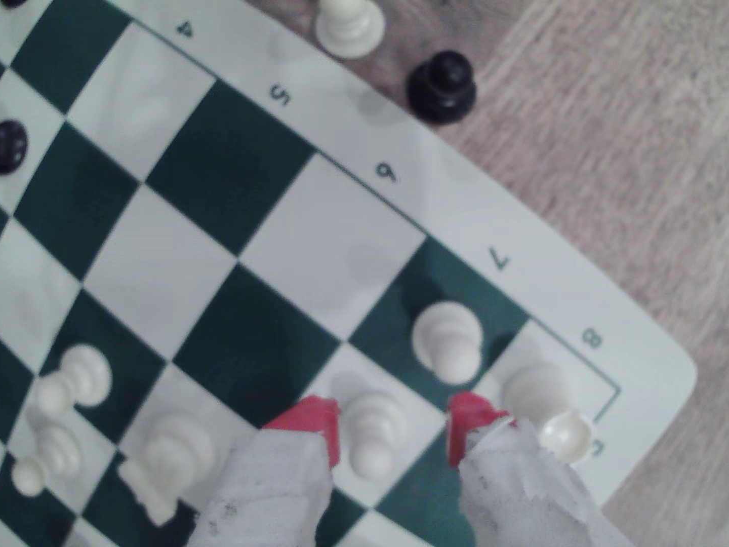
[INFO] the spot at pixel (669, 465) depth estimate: 171 mm.
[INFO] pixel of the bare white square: (338, 236)
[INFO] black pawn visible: True.
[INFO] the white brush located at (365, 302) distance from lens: Not visible.
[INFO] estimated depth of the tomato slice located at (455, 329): No tomato slice in view.
